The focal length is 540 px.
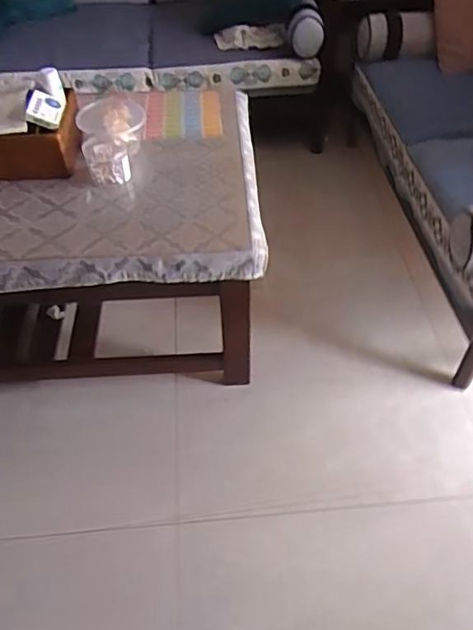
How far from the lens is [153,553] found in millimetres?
1099

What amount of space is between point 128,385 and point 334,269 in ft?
2.441

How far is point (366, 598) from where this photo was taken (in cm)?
100.7

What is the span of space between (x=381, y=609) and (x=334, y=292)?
36.79 inches

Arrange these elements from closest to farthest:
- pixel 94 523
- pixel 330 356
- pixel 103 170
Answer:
pixel 94 523 < pixel 103 170 < pixel 330 356

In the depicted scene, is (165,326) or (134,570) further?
(165,326)

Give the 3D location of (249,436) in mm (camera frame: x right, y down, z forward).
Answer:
(31, 296, 1269)

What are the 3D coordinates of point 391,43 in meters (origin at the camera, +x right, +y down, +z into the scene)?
(0.530, -0.918, 1.929)

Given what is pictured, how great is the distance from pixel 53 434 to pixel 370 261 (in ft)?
3.409

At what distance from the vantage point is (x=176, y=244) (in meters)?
1.113

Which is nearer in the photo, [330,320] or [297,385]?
[297,385]

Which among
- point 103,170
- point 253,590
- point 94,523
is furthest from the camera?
point 103,170

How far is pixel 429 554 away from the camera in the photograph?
1041 mm

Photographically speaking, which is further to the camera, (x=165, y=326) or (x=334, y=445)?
(x=165, y=326)

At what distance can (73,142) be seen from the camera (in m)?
1.286

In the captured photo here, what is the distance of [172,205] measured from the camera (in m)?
1.214

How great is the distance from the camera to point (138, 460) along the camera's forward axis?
4.109ft

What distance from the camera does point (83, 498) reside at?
1195 millimetres

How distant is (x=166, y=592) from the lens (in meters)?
1.044

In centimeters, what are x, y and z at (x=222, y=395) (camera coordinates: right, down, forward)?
(-3.7, 21.0, 136.6)

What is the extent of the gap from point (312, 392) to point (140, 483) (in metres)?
0.477

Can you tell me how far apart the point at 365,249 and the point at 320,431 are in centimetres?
67.4

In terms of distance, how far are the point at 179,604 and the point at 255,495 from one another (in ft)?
0.911
